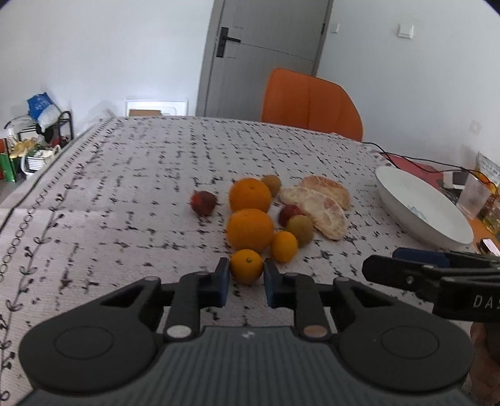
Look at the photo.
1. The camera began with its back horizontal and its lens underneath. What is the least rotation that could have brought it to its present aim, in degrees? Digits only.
56
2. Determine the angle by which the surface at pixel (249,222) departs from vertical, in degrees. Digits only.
67
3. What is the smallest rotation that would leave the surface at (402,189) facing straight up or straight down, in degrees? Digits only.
30
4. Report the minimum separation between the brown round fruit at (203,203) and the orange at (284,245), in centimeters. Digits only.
6.4
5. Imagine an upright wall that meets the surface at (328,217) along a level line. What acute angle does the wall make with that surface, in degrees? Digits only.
74
